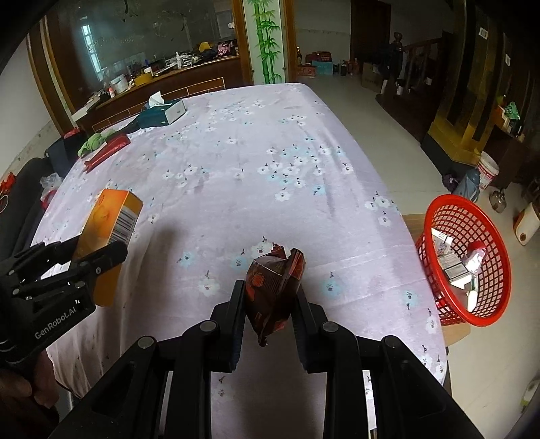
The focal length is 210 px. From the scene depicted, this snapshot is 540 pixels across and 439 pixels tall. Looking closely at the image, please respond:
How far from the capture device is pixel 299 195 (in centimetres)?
28.8

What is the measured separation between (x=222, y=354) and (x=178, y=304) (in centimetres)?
17.5

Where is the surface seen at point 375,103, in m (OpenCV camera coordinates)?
(1.552, -1.842, 2.229)

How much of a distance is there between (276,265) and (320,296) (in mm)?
122

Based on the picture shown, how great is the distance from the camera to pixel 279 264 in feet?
0.346

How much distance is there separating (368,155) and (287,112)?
1.390 metres

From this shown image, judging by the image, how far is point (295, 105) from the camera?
47.5cm

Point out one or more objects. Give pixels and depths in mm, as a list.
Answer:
- table [270, 152]: 354 mm
- red basket [439, 212]: 242 mm
- brown wrapper [273, 287]: 97 mm

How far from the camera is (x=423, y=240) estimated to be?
0.739 ft

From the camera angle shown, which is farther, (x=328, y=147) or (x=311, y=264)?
(x=328, y=147)

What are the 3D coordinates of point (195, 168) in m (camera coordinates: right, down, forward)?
(-0.129, -0.118, 0.351)

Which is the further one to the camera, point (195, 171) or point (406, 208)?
point (406, 208)

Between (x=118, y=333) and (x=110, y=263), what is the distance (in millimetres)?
141

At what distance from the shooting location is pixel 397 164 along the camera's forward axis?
4.748ft

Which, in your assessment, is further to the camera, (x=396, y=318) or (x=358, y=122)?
(x=358, y=122)

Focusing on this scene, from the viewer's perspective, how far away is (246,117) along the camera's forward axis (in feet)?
1.501

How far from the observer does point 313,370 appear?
6.3 cm

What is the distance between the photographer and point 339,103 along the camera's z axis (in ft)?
7.208
